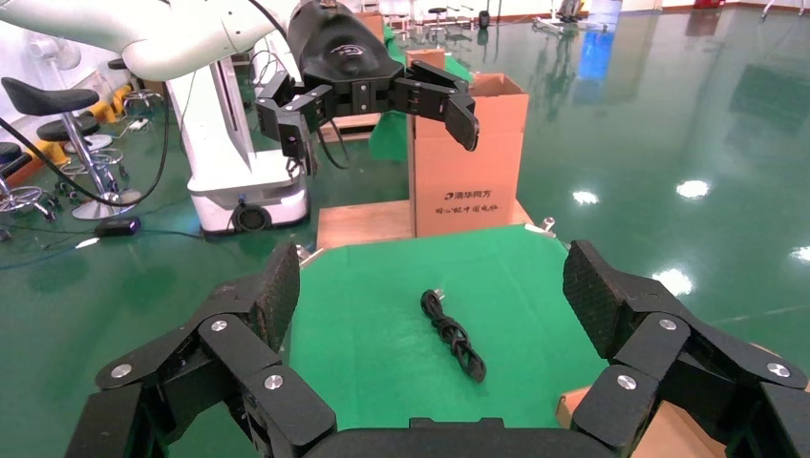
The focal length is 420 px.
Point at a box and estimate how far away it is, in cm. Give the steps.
Pixel: (462, 180)
Edge pixels: (412, 156), (520, 153)
Span in the image = √((520 - 412)² + (156 - 153)²) = 108 px
Physical span ≈ 41.0 cm
Depth = focal length × physical span / span in the image = 420 × 41.0 / 108 = 159.4 cm
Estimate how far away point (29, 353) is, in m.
1.730
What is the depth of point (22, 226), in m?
2.555
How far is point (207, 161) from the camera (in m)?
2.154
